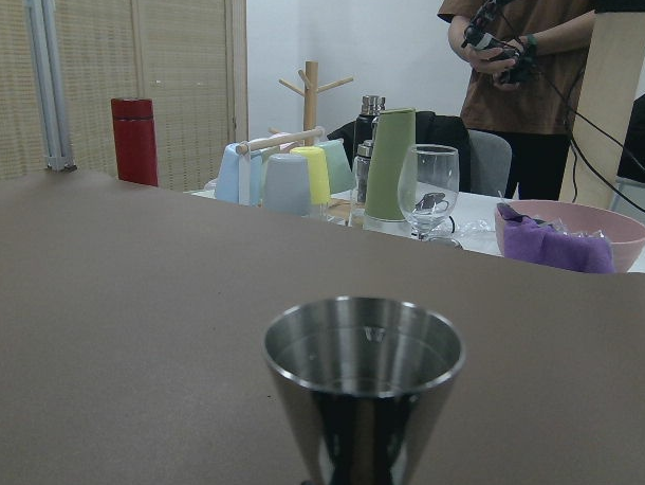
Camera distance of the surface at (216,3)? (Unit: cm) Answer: It's roughly 179.2 cm from the lens.
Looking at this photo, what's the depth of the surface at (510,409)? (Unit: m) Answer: Depth: 0.292 m.
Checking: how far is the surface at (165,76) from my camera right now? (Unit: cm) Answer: 166.3 cm.
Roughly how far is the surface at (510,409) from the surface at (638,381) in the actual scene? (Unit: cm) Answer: About 10.0 cm.
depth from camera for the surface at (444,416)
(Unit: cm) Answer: About 28.4 cm.
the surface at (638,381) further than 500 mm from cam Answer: No
